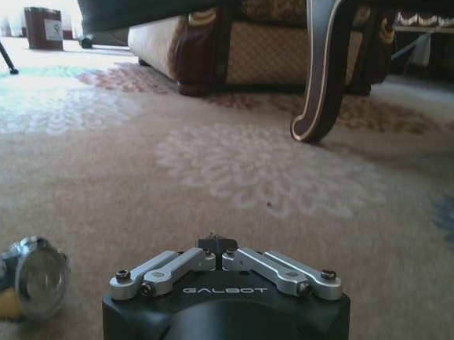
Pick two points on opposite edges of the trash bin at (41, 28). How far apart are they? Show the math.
Real size ~ 21.4 cm
Edges: (27, 28), (61, 28)
Size in the image = 61 - 27 = 34 px
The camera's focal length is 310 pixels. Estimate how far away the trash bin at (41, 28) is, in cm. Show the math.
Distance = focal length * real size / size in the image = 310 * 21.4 / 34 = 195.1 cm
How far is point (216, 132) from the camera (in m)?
0.746
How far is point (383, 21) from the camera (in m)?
1.230
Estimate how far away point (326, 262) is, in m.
0.349
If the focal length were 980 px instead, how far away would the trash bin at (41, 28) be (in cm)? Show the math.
Distance = focal length * real size / size in the image = 980 * 21.4 / 34 = 616.8 cm
